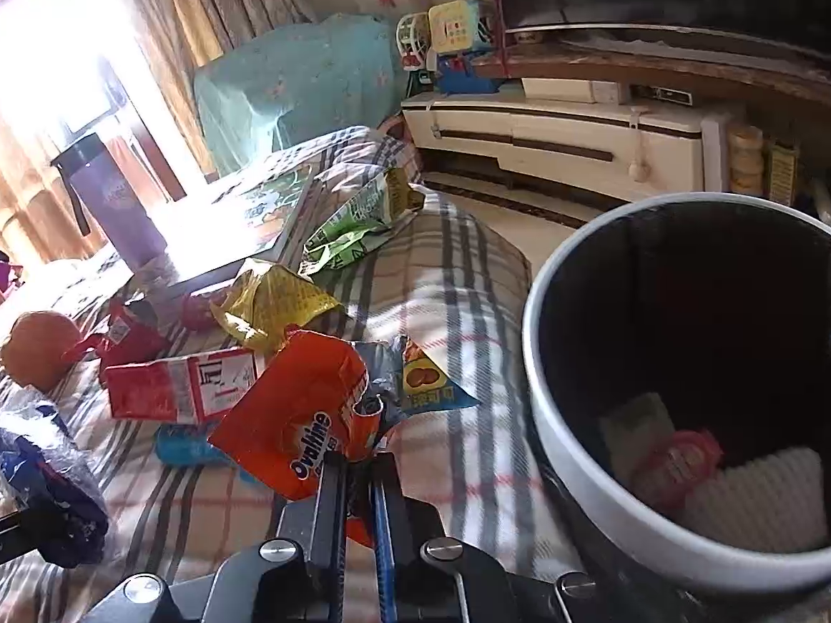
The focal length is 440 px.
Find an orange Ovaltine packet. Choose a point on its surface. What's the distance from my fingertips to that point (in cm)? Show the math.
Where the fingertips would meet: at (356, 471), depth ≈ 12.9 cm
Orange Ovaltine packet: at (302, 414), depth ≈ 12.6 cm
Ahead = object depth - fingertip depth = 12.6 - 12.9 = -0.3 cm
Right of the fingertips ≈ -1.6 cm
Down from the fingertips ≈ -1.8 cm
Straight-line distance = √(ahead² + right² + down²) = √((-0.3)² + (-1.6)² + (-1.8)²) = 2.4 cm
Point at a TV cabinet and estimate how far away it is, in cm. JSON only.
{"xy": [559, 131], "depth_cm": 97.7}
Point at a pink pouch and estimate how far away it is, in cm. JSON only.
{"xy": [677, 460], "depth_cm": 19.6}
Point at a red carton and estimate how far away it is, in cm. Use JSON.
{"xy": [180, 393], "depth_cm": 20.2}
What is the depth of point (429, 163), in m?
1.640
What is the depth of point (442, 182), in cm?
155.4
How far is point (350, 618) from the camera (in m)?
0.132
